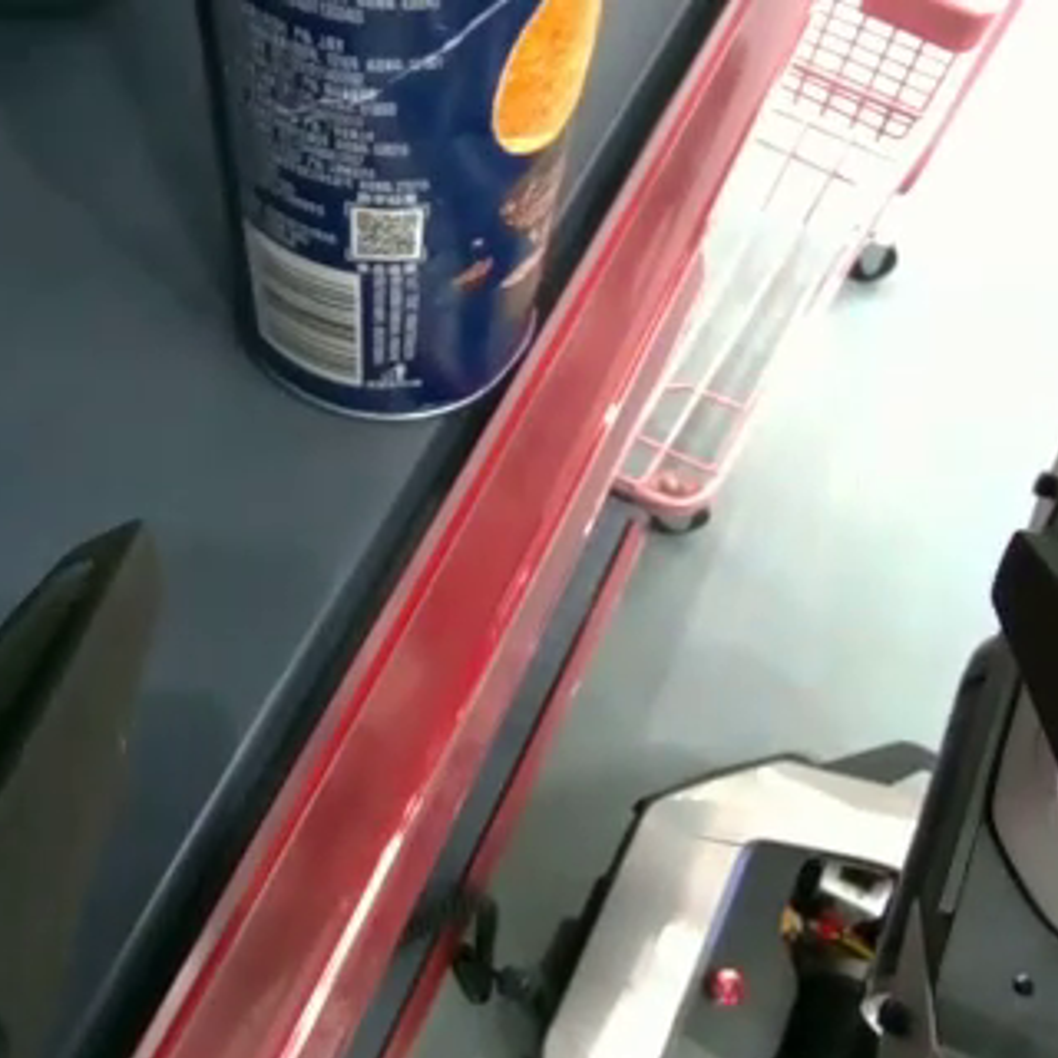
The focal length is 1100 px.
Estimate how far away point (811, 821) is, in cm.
102.5
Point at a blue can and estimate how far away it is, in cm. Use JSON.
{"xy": [398, 97], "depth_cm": 16.6}
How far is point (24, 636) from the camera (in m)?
0.104
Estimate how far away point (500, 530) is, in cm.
24.2
